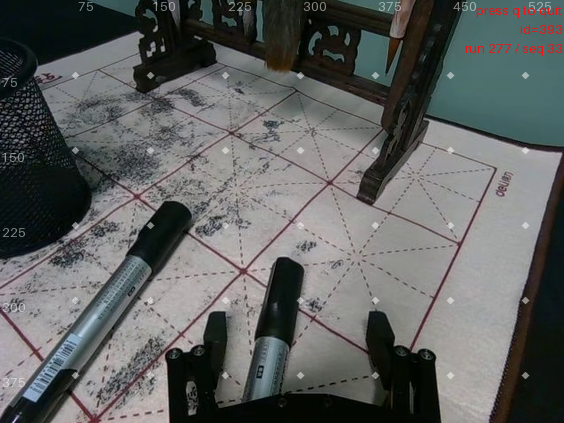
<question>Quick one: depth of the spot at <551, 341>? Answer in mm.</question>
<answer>183 millimetres</answer>
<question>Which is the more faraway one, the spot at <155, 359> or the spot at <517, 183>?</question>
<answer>the spot at <517, 183></answer>
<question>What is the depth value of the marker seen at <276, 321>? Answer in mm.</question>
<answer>173 millimetres</answer>
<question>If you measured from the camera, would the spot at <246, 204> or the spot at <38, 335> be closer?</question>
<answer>the spot at <38, 335></answer>
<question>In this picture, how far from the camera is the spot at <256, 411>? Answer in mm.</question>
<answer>107 millimetres</answer>
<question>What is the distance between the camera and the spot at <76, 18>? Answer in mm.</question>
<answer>472 millimetres</answer>
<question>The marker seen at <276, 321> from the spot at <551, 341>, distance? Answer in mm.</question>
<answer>147 millimetres</answer>
